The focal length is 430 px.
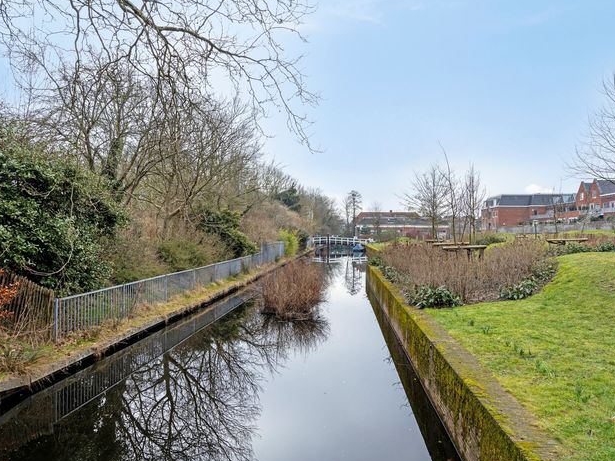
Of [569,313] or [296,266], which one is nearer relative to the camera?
[569,313]

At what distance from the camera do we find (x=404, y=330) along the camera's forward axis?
28.4 feet

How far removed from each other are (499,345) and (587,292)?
3.72m

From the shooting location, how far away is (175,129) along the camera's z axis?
4483 mm

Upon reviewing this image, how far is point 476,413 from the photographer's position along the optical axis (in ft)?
12.8

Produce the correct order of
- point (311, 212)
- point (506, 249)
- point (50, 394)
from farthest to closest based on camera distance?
point (311, 212)
point (506, 249)
point (50, 394)

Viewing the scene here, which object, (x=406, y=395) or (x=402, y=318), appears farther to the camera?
(x=402, y=318)

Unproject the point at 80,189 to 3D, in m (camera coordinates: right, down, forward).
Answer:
(-4.32, -0.78, 8.20)

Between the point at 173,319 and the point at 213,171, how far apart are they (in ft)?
27.9

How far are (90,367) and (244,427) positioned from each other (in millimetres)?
3355

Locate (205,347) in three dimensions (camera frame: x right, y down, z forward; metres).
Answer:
(-2.16, 2.48, 9.09)

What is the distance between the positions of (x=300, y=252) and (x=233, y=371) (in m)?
33.9

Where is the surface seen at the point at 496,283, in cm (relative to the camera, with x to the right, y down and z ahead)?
(457, 128, 1039)

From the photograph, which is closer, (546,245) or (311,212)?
(546,245)

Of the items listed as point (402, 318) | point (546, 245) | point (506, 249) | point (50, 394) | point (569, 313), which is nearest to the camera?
point (50, 394)

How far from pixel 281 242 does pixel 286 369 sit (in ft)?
77.3

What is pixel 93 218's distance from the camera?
8882 millimetres

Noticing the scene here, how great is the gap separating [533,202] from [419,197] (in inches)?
1894

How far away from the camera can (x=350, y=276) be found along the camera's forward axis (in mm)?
25101

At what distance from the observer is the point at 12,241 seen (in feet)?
22.3

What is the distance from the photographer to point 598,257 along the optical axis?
11041 millimetres

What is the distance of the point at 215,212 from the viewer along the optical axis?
19.6 m

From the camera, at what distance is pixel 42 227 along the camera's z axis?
289 inches
